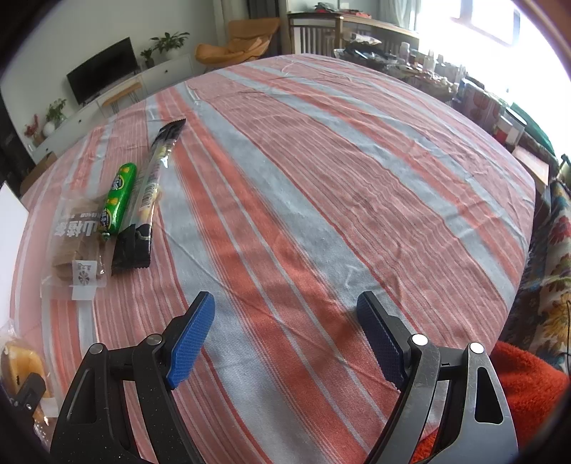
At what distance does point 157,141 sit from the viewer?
0.215 meters

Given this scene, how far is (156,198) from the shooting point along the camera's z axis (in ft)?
0.578

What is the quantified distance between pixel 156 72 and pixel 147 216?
2708 mm

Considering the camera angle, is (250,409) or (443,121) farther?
(443,121)

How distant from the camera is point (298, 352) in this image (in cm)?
10.4

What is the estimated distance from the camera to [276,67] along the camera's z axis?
0.401 meters

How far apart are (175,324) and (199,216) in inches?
3.81

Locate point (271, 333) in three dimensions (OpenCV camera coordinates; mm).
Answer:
(-6, 53, 111)

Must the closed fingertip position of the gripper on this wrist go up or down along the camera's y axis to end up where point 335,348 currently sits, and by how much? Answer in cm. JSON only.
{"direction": "down", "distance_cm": 2.3}

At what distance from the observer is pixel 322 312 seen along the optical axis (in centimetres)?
11.6

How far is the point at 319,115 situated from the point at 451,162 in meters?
0.169

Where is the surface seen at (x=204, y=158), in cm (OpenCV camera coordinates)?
(-7.8, -7.8, 20.2)

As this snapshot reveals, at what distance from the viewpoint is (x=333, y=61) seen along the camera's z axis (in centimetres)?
43.6

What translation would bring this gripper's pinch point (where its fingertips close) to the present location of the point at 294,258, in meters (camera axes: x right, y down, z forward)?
(0.007, -0.023, 0.006)

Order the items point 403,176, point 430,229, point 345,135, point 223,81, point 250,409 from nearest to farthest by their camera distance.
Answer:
point 250,409 → point 430,229 → point 403,176 → point 345,135 → point 223,81

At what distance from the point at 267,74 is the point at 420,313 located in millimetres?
478

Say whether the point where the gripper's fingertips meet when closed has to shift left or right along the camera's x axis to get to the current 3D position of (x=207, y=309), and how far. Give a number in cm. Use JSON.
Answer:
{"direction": "left", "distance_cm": 3.9}

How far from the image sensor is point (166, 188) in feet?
0.598

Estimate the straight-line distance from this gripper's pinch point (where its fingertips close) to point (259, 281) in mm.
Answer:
17

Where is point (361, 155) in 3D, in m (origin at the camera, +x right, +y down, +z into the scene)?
(0.075, -0.077, 0.190)

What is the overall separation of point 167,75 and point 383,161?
274.7cm

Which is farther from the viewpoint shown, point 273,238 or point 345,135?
point 345,135

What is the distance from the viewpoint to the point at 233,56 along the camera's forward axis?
128.7cm

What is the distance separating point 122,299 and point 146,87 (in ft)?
9.025

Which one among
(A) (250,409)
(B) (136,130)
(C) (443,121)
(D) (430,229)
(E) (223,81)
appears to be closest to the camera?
(A) (250,409)

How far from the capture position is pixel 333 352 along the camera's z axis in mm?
103

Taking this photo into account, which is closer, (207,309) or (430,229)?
(207,309)
